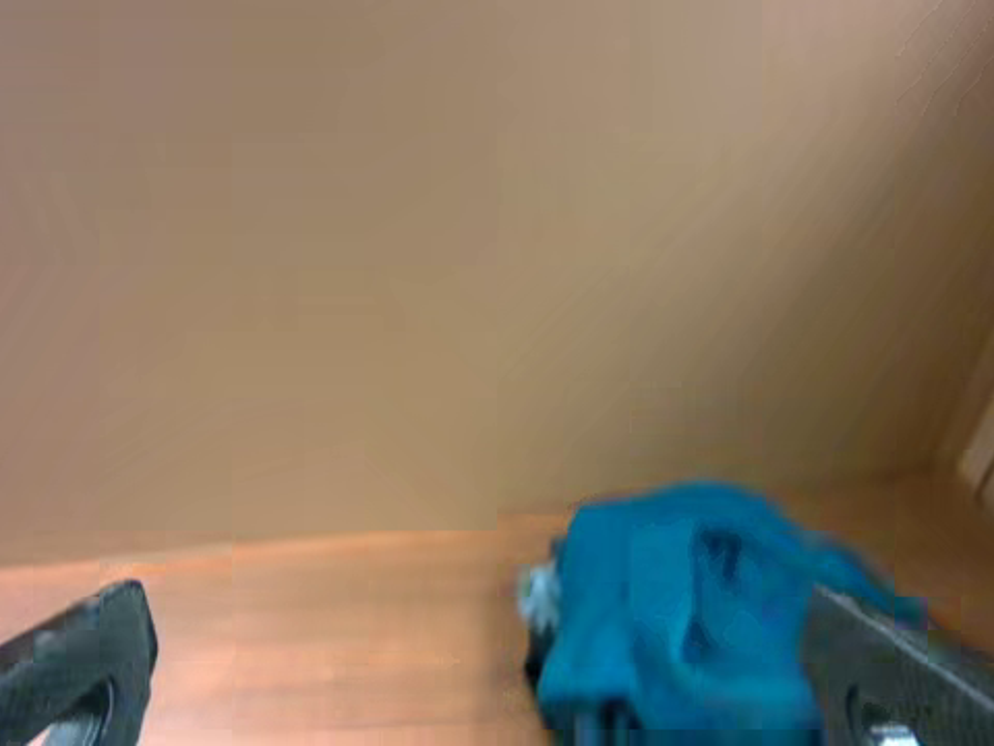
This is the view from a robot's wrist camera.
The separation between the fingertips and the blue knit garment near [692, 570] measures 17.5 in.
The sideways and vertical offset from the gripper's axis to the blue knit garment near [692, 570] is 5.8 in to the right and 10.7 in down.
